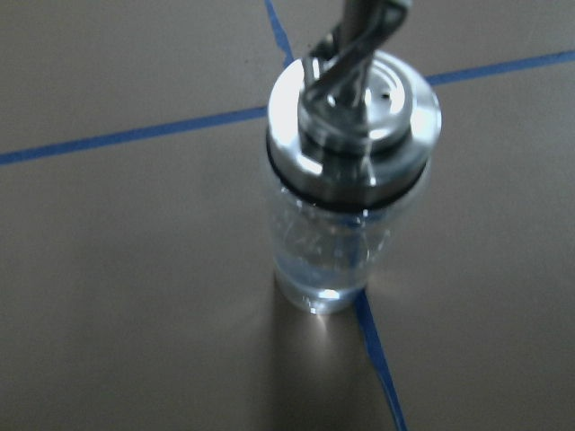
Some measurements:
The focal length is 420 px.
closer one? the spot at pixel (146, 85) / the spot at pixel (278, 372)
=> the spot at pixel (278, 372)
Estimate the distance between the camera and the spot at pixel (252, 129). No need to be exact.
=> 32 cm
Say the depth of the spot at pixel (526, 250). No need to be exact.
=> 28 cm
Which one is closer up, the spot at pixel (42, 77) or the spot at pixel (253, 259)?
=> the spot at pixel (253, 259)
